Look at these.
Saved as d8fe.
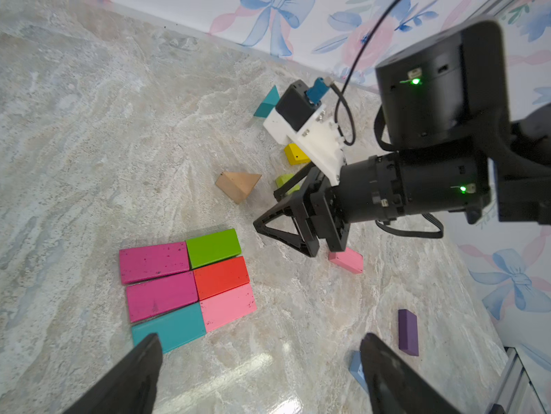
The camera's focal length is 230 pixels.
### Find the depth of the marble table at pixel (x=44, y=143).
20.7 cm

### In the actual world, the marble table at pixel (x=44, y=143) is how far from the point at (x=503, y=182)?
37.2 cm

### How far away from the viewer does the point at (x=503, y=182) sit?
15.8 cm

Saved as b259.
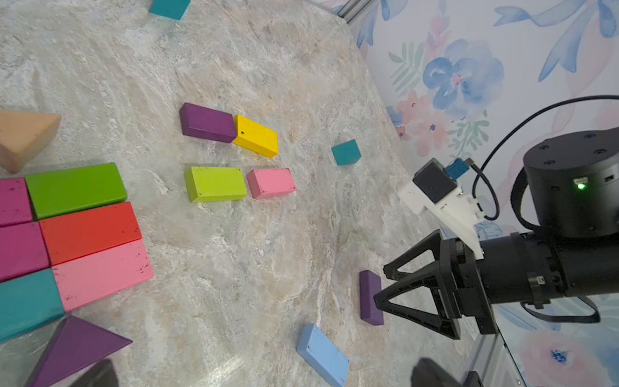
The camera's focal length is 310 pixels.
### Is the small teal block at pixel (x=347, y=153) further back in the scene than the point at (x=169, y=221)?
Yep

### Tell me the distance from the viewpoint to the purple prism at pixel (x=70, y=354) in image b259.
15.6 cm

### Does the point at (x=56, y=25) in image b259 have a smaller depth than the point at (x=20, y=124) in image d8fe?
Nope

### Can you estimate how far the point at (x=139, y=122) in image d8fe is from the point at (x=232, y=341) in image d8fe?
25.7 cm

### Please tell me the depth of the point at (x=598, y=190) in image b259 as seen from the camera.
25.0 cm

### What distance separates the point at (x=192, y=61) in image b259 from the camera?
34.6 cm

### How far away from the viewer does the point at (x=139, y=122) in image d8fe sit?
26.7 cm

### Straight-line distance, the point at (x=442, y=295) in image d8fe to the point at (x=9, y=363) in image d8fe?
66.4 cm

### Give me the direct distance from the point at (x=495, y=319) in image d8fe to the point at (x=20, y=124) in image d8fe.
97.8 cm

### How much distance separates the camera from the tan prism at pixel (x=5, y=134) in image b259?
16.7 cm

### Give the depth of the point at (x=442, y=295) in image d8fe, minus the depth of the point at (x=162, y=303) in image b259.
28.8 cm

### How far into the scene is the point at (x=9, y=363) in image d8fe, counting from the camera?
15.3 cm

